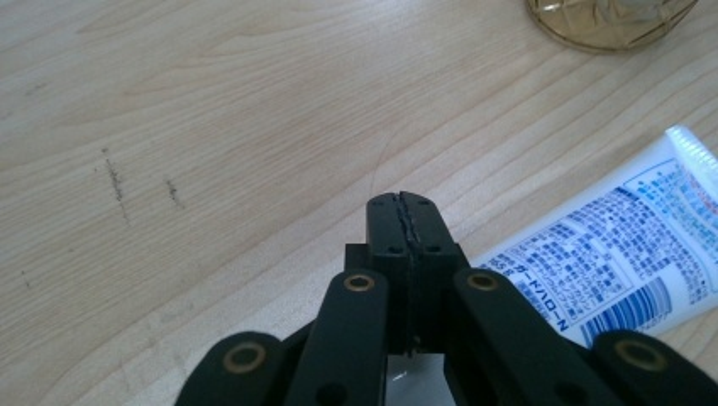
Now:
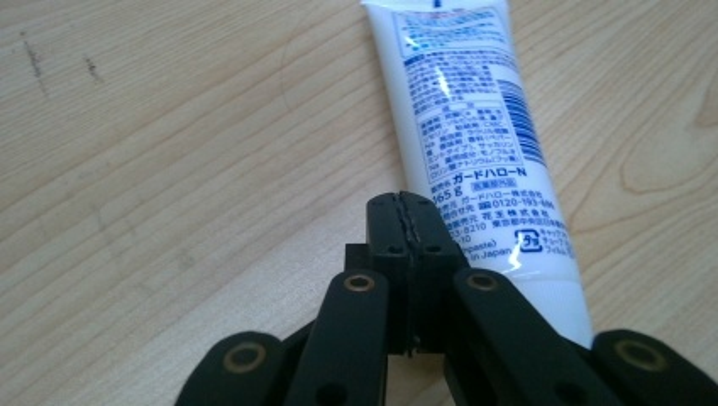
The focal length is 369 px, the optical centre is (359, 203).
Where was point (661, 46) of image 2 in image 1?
out of view
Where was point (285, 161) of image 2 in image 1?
hidden
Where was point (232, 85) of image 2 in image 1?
[319, 217]
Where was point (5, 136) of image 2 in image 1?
[88, 267]
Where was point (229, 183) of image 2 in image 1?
hidden
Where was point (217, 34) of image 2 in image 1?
[300, 157]
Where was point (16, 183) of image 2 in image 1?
[98, 324]
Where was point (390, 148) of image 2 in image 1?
hidden
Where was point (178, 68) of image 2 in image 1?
[261, 195]
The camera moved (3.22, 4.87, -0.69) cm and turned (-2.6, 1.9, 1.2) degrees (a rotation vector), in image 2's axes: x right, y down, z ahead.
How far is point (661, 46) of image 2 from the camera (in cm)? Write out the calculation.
In image 1: out of view, so can't triangulate
Estimated depth ≈ 15.3 cm
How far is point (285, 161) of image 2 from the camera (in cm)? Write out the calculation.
In image 1: hidden, so can't triangulate
Estimated depth ≈ 14.0 cm
